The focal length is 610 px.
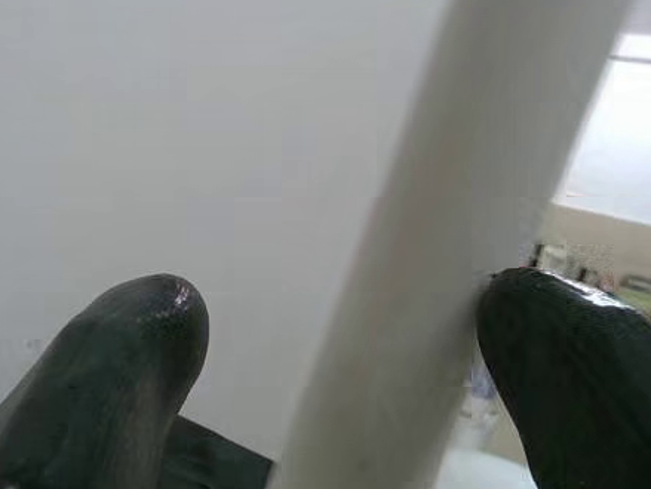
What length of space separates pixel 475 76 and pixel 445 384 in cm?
5.0

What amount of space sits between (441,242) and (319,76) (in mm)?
771

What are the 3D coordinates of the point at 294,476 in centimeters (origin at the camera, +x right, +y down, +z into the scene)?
(-0.5, 4.0, 10.3)

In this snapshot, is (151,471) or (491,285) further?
(491,285)

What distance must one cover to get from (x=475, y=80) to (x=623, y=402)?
55mm

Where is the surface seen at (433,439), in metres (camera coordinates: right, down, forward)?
(0.018, 0.033, 0.103)

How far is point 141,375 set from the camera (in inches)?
2.68

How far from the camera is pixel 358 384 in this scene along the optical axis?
0.329 ft

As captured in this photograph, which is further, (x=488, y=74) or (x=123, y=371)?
(x=488, y=74)

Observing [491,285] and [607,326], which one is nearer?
[607,326]

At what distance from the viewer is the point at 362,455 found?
10.0cm

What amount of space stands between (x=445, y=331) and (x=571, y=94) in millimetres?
44

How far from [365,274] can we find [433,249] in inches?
0.48

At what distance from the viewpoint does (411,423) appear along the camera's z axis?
0.101 metres

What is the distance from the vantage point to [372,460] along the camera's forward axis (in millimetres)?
100

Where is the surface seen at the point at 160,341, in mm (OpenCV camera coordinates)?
(-22, 13, 78)

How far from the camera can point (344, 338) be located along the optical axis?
10.3cm

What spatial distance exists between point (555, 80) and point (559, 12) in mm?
10

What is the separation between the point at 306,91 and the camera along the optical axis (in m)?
0.826

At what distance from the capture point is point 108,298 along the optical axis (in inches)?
3.28

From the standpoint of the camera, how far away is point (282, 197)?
840 millimetres
